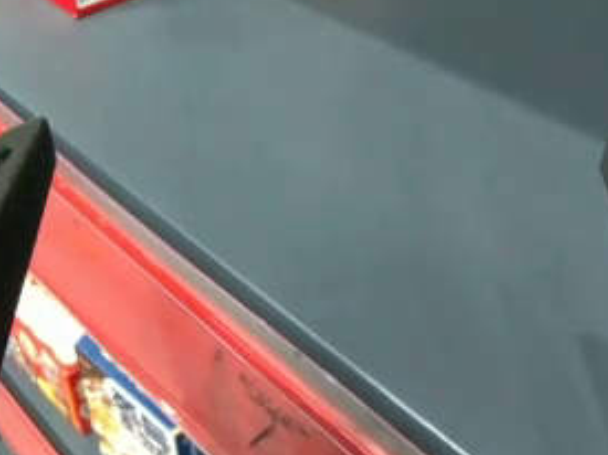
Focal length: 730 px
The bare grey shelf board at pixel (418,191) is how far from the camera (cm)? about 25.4 centimetres
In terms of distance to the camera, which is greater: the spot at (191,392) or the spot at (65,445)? the spot at (65,445)
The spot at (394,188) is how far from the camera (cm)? about 25.4 centimetres
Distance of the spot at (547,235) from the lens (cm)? about 24.0 centimetres
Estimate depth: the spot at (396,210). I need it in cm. about 24.7 centimetres
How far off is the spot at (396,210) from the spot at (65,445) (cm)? about 50.6 centimetres
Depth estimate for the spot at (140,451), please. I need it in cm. about 54.3 centimetres
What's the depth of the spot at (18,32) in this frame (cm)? about 31.5 centimetres
